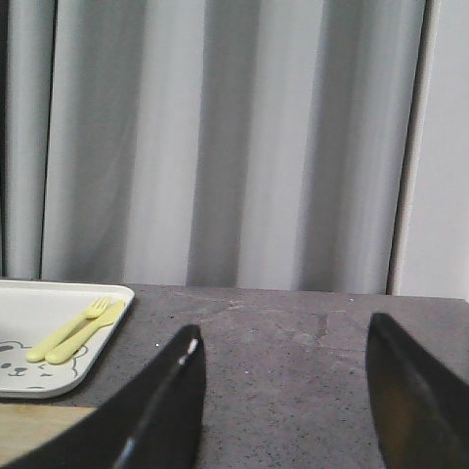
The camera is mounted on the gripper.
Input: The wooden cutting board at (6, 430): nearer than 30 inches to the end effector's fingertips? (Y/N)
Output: Y
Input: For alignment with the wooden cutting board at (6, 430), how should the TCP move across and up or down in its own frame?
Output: left: 8.7 inches / down: 8.5 inches
